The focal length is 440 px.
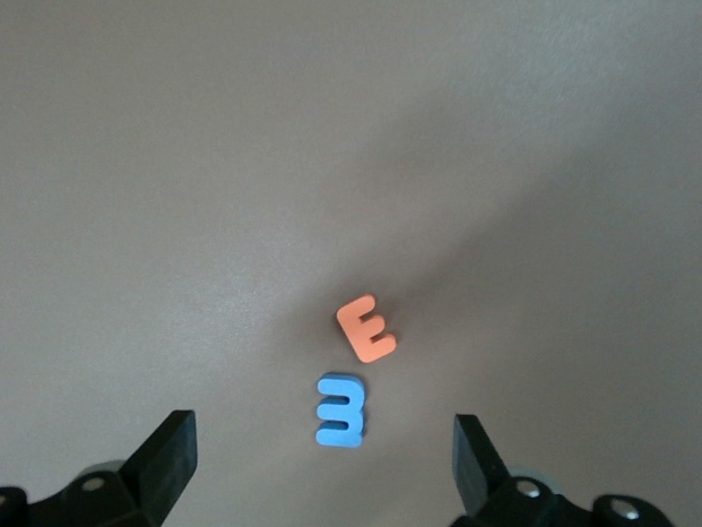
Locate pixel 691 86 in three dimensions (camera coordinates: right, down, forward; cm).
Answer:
(16.2, -8.4, 20.8)

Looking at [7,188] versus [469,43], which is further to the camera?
[7,188]

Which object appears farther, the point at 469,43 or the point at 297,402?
the point at 297,402

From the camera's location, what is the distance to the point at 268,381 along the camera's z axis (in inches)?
9.30

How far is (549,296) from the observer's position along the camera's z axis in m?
0.222

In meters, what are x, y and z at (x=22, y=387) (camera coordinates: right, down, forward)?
(-0.187, 0.070, 0.247)

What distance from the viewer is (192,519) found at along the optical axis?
0.810ft

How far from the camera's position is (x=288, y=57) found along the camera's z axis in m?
0.220

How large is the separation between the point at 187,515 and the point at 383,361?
0.477 ft

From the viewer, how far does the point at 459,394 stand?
0.229m

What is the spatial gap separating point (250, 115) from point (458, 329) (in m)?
0.153

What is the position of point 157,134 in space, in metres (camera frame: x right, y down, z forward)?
(-0.101, -0.067, 0.228)

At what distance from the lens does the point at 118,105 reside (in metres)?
0.228

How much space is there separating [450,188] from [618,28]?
10.8 centimetres

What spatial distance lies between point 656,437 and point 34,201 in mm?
353

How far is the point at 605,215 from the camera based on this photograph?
216 mm

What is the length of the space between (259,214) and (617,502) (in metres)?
0.188

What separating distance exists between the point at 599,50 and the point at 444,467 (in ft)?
0.737

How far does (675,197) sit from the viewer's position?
0.213 meters

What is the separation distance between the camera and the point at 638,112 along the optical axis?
0.692ft

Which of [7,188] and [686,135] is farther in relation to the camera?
[7,188]
